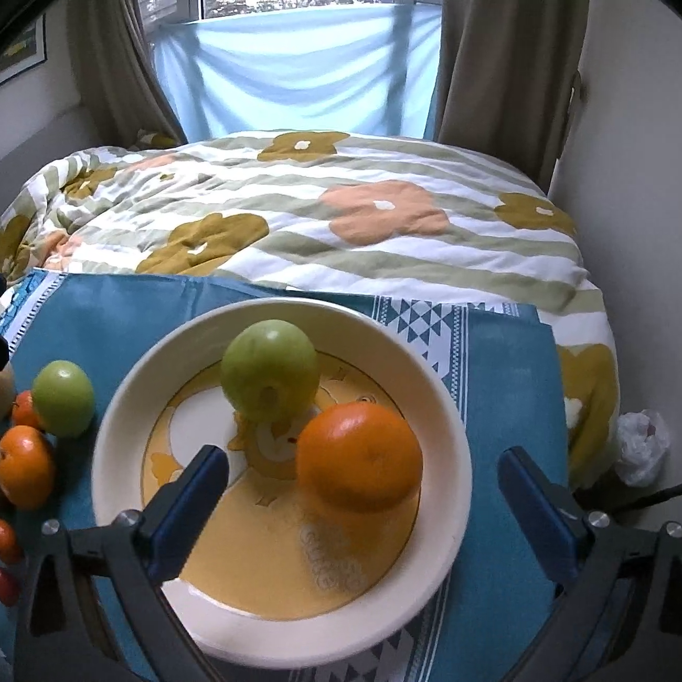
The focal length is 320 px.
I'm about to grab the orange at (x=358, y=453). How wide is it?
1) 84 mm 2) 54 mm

2) 54 mm

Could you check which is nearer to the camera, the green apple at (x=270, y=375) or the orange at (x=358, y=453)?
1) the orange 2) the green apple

1) the orange

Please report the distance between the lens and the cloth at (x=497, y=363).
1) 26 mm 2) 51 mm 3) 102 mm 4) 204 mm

4) 204 mm

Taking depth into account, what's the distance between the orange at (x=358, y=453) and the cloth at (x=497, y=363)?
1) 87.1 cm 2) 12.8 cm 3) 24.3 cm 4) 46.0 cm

2) 12.8 cm

